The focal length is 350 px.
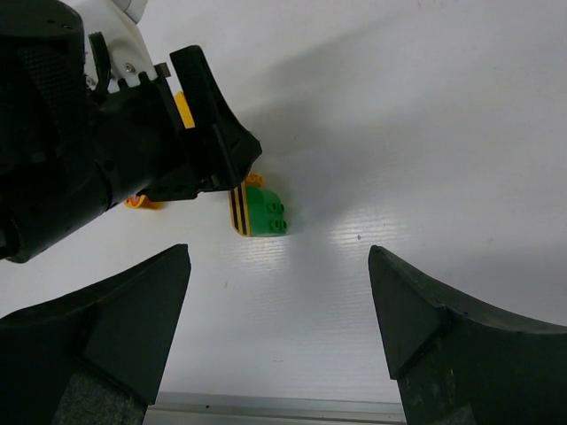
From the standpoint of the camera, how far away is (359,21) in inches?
12.44

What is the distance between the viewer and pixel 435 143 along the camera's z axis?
10.98 inches

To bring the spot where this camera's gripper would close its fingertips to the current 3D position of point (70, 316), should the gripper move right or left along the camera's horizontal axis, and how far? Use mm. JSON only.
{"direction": "left", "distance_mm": 41}

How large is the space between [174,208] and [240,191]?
0.116 m

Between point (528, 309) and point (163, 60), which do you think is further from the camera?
point (163, 60)

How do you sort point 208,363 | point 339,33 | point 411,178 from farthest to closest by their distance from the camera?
point 208,363, point 339,33, point 411,178

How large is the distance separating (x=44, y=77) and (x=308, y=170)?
22.6 cm

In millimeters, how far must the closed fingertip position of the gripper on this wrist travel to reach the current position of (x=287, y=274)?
181

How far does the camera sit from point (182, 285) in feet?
0.463

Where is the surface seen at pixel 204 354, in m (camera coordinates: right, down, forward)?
(-0.090, 0.150, 0.359)

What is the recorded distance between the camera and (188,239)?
38.0 cm

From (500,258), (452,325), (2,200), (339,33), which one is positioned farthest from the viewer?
(339,33)

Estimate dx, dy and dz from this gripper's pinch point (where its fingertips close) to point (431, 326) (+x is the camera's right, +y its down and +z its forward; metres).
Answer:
(0.039, 0.008, -0.068)

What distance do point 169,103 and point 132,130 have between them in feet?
0.100

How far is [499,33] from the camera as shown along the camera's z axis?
26.5 centimetres

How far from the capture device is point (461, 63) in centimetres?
27.6

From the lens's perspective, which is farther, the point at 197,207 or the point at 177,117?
the point at 197,207

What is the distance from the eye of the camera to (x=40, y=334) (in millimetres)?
63

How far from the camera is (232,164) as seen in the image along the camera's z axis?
251mm

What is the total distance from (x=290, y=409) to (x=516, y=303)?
210mm

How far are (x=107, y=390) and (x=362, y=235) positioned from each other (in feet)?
0.785

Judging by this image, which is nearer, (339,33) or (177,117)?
(177,117)

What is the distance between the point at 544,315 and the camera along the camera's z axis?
23.8cm

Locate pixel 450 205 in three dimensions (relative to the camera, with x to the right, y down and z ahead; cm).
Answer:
(12.4, -0.3, 27.0)

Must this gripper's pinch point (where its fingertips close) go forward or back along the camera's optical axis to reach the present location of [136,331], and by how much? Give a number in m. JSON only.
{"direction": "back", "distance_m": 0.049}

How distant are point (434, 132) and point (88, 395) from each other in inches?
11.00

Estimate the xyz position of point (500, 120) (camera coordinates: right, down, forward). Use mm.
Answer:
(158, -67, 260)
